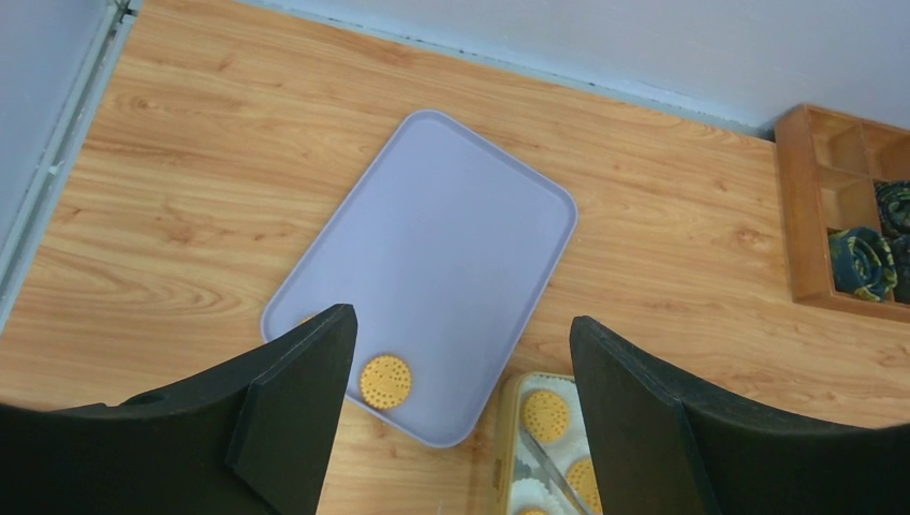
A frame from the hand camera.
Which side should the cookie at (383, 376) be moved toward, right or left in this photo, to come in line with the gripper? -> right
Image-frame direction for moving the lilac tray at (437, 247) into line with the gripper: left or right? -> right
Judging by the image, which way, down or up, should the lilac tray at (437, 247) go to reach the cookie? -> down
